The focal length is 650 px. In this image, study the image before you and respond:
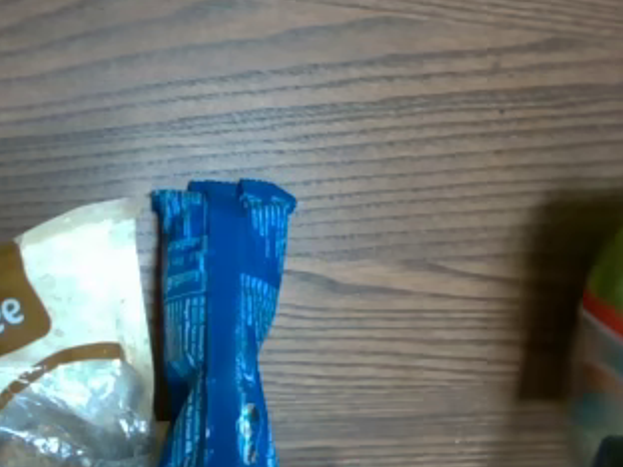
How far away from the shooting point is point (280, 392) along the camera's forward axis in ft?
0.956

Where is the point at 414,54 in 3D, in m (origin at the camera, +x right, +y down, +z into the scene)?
(0.049, -0.088, 0.328)

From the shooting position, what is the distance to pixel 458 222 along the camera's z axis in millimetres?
330

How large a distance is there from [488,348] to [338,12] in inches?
7.03

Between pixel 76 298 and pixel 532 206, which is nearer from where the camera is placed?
pixel 76 298

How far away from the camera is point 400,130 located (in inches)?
12.67

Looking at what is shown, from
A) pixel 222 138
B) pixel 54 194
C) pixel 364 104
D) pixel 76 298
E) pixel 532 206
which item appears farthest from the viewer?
pixel 532 206

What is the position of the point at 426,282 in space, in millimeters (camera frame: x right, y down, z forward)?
(54, 24, 321)

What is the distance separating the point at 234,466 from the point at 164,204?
0.109 meters

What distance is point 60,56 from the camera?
0.876 ft

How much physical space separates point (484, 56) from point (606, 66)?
0.075 m

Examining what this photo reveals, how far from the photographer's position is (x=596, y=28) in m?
0.368

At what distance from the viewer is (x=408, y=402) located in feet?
1.028

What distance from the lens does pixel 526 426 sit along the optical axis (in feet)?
1.100

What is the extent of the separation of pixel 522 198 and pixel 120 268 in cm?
20.7

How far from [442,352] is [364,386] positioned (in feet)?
0.142

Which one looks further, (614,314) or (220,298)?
(614,314)

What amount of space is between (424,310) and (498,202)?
6.8 centimetres

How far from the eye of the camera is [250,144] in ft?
0.966

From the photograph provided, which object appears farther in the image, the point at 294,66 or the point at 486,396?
the point at 486,396

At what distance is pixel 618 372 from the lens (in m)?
0.274

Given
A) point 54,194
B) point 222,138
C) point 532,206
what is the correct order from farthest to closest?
1. point 532,206
2. point 222,138
3. point 54,194

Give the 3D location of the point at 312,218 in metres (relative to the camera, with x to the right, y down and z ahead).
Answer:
(0.000, -0.007, 0.303)
